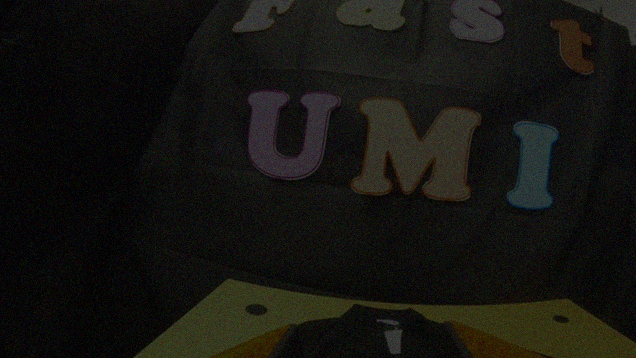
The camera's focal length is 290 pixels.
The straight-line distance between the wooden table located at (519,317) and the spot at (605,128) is sixty-four centimetres.
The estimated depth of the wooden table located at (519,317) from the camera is fifty-two centimetres.
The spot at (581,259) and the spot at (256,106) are one hundred ten centimetres apart.
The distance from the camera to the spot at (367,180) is seventy-five centimetres.
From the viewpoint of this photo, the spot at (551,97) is fifty-six centimetres away.
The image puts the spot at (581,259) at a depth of fifty centimetres.
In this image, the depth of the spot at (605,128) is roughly forty-six centimetres.
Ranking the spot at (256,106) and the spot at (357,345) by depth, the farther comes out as the spot at (256,106).
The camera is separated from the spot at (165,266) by eighty-three centimetres.
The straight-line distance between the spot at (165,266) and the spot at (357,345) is seventy centimetres.
